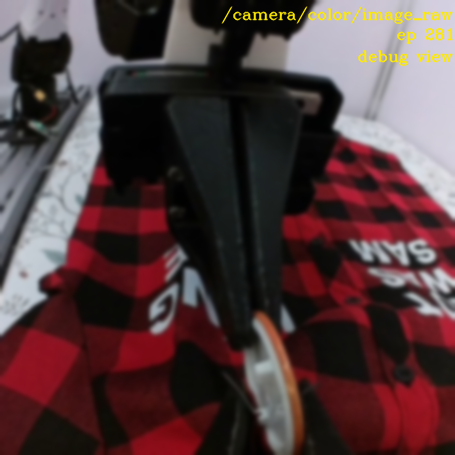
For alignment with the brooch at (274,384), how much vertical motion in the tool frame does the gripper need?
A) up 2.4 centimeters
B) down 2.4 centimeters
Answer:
A) up 2.4 centimeters
